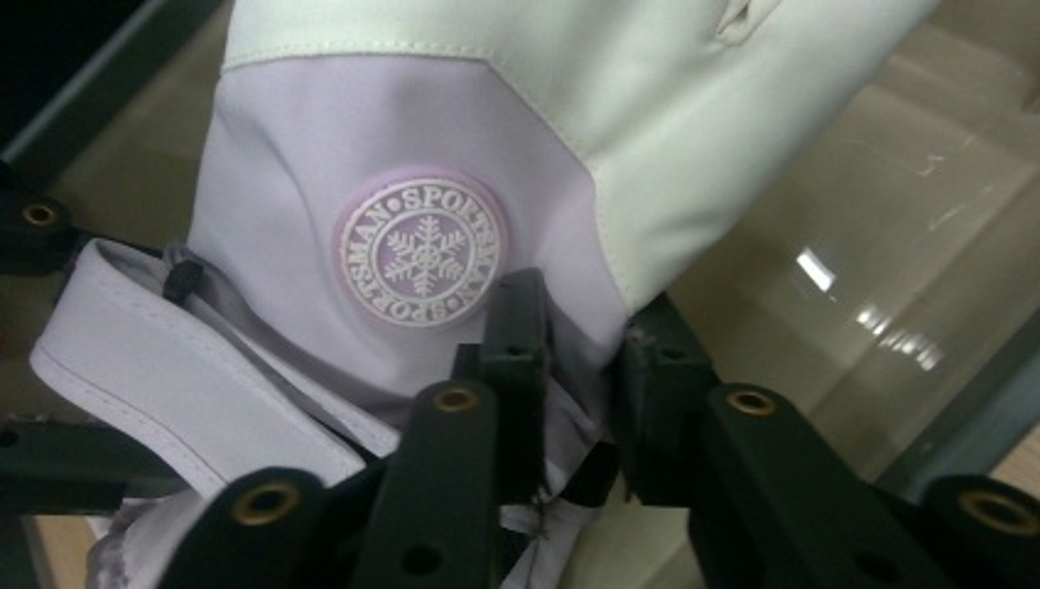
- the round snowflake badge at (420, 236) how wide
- That'd be about 0.026 metres.
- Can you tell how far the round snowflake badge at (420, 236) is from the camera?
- I'd estimate 0.085 metres.
